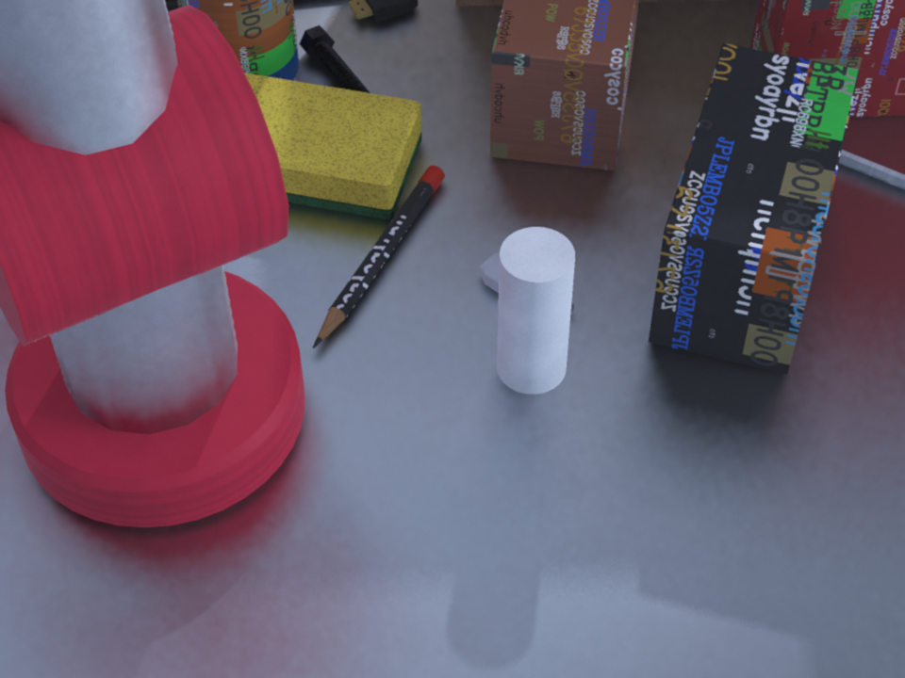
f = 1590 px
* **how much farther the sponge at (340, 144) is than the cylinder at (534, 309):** 115 millimeters
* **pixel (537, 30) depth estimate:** 790 millimeters
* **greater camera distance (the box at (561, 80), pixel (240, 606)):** the box at (561, 80)
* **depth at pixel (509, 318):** 701 millimeters
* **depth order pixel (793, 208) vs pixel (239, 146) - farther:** pixel (793, 208)
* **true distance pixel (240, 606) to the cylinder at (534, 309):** 178 millimeters
